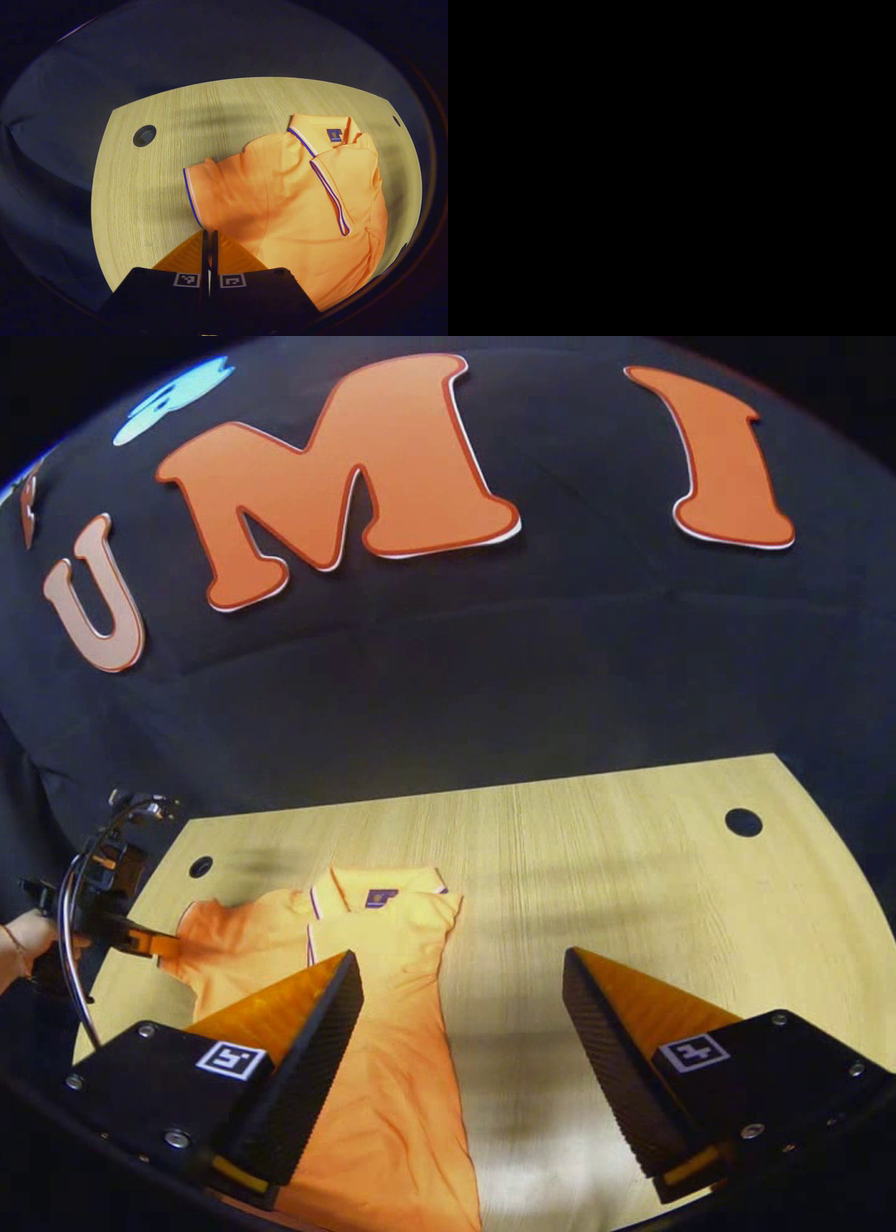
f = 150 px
Of the two, the surface at column 277, row 112 and the orange polo shirt at column 284, row 210, which is closest to the camera?
Answer:
orange polo shirt at column 284, row 210
How far off is the wooden table at column 144, row 196 from whoever took this picture in centimetres? Just the number.
Answer:
22.6
Depth reading at the surface at column 271, row 154 in centimetres? Just the number.
Answer:
22.5
Check whether the distance from the camera to the surface at column 130, row 88 exceeds 18 centimetres.
Answer:
yes
Is the distance from the camera to the surface at column 290, row 211 greater than the distance to the surface at column 149, row 136?
Answer:
no
What is the depth value of the surface at column 218, row 165 in centimetres? Just the number.
Answer:
22.2
what depth is the surface at column 258, row 102 at
In centimetres, please. Just the number.
Answer:
26.8
